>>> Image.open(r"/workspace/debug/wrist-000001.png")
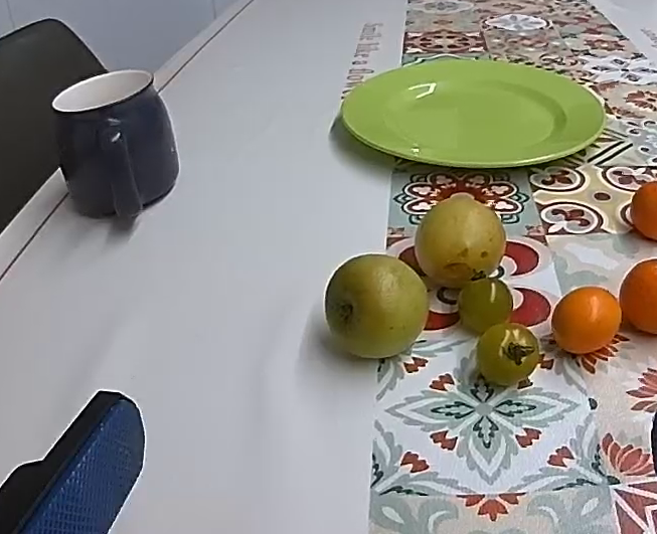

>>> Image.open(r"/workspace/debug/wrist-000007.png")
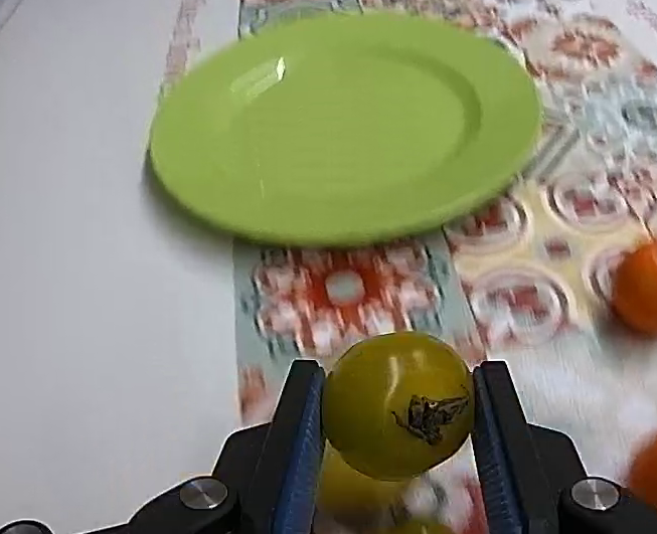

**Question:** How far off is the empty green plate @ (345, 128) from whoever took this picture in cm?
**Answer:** About 34 centimetres from the camera.

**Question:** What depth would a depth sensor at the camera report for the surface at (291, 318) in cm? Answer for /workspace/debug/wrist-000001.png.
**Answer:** It's 33 centimetres away.

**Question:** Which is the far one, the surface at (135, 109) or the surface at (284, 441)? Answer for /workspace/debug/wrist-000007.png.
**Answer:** Probably the surface at (135, 109).

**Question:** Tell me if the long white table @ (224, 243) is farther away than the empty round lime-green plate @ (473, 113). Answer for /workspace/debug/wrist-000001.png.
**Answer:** no

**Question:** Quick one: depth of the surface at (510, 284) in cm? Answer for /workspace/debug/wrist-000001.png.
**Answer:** The surface at (510, 284) sits about 33 centimetres away.

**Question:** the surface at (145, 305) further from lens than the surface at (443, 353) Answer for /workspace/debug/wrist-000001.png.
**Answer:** yes

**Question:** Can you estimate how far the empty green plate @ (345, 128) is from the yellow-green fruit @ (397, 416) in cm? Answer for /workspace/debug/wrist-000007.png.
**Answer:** Around 26 centimetres.

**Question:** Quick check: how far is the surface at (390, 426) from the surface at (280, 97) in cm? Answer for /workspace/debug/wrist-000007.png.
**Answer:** Somewhere around 30 centimetres.

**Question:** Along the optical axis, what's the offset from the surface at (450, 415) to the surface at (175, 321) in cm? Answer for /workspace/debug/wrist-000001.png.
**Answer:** 7 centimetres behind.

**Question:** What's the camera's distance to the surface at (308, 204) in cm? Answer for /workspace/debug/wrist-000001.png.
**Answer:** Roughly 42 centimetres from the viewpoint.

